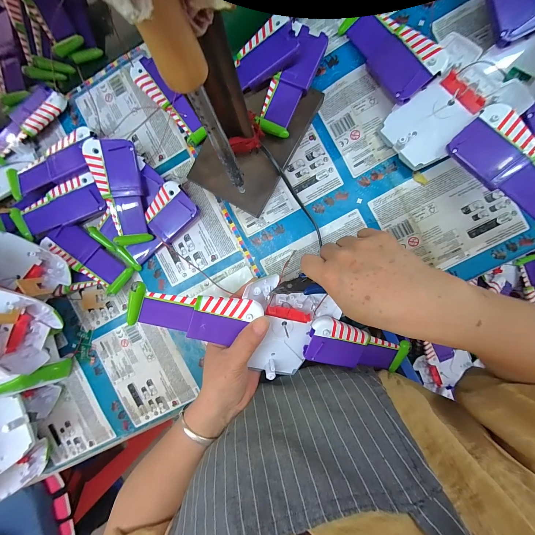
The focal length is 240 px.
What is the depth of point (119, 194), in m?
0.281
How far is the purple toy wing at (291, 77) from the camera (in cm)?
26.2
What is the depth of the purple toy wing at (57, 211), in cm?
30.5
